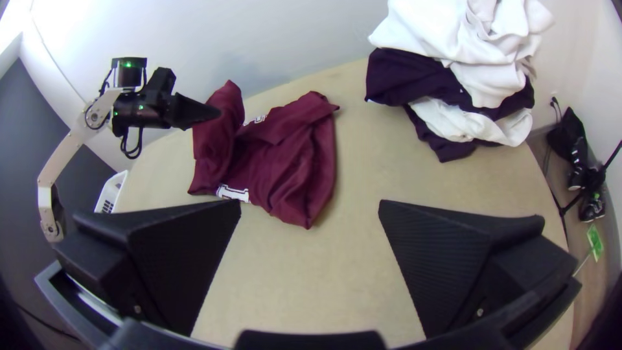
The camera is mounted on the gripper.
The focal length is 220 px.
Q: Compute the depth of the spot at pixel (232, 111) in camera coordinates. [cm]
A: 36.9 cm
Q: How far away does the spot at pixel (272, 286) sit from the point where this was shot? [cm]
A: 26.8 cm
Q: Distance, the spot at pixel (288, 10) to the spot at pixel (229, 87)? [cm]
A: 33.2 cm
Q: What's the distance to the spot at pixel (327, 38) from the camera position? [cm]
A: 59.9 cm
Q: Distance from the spot at pixel (272, 286) to the spot at pixel (232, 111)? [cm]
A: 29.0 cm
Q: Which is nearer in depth, the spot at pixel (229, 87) or the spot at pixel (288, 10)?
A: the spot at pixel (229, 87)
Q: Of the spot at pixel (355, 221) and the spot at pixel (357, 41), which has the smaller depth?
A: the spot at pixel (355, 221)
Q: How far are the spot at pixel (357, 41) and the spot at pixel (355, 221) from each other? [cm]
A: 53.0 cm
